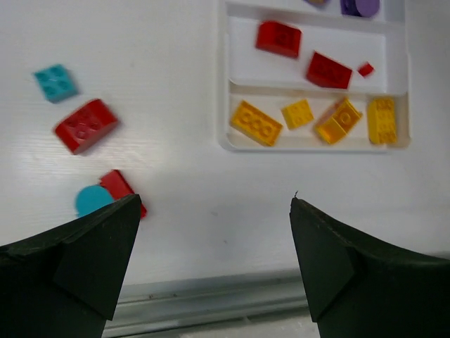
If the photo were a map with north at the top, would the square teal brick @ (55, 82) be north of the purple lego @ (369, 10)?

no

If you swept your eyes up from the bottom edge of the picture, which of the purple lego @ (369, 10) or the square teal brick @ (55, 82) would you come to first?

the square teal brick

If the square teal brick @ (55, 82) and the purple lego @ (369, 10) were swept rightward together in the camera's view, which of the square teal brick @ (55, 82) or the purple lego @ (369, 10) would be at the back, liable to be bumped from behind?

the square teal brick

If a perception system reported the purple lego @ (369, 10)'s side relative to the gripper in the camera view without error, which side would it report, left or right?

right

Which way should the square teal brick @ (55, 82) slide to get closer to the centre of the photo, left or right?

right

